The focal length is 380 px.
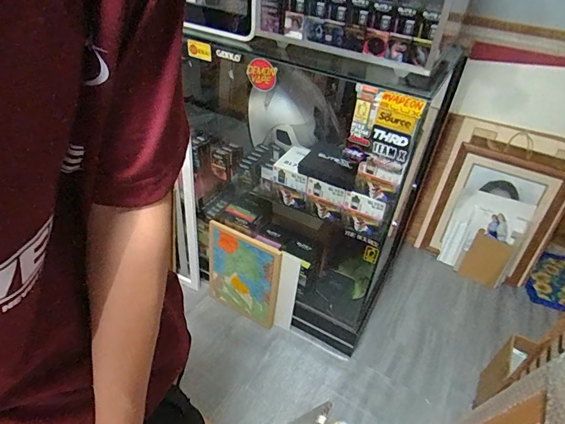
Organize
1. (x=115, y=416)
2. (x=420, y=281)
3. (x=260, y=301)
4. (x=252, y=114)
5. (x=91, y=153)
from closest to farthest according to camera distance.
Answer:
(x=91, y=153), (x=115, y=416), (x=252, y=114), (x=260, y=301), (x=420, y=281)

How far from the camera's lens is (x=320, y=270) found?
1287 mm

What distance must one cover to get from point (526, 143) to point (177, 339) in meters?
1.51

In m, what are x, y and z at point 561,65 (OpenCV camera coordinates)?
(1.047, -0.551, 1.432)

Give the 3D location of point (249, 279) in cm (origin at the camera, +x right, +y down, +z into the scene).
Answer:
(-11.3, 23.4, 131.4)

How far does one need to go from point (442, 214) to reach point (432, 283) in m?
0.31

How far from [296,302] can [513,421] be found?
779mm

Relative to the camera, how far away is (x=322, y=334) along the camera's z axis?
1338 millimetres

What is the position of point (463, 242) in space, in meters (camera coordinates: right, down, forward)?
(0.792, 0.131, 1.664)

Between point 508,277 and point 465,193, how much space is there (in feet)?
1.32

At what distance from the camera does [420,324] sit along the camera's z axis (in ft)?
4.97

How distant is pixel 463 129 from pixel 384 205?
82.4cm

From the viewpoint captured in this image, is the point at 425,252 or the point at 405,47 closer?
the point at 405,47

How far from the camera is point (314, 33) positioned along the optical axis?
82.3 centimetres

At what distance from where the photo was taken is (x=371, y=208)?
37.79 inches

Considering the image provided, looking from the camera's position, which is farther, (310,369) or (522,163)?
(522,163)

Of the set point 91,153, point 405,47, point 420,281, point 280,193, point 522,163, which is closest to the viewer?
point 91,153

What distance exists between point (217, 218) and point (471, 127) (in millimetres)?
1054

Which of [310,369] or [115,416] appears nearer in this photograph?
[115,416]

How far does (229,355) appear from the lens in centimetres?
132.5

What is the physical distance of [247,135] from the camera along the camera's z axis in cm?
122.3

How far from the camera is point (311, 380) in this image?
49.37 inches

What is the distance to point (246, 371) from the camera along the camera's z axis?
50.53 inches
